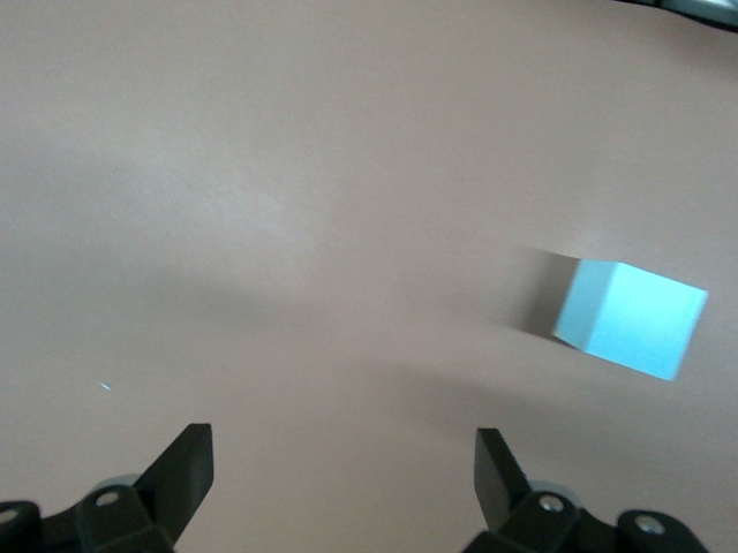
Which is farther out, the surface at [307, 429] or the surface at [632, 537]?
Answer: The surface at [307, 429], I'd say.
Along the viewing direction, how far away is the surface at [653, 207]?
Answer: Depth: 33.2 cm.
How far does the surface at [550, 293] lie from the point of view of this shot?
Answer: Maybe 34.0 cm.
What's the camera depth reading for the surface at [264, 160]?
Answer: Looks like 34.5 cm.
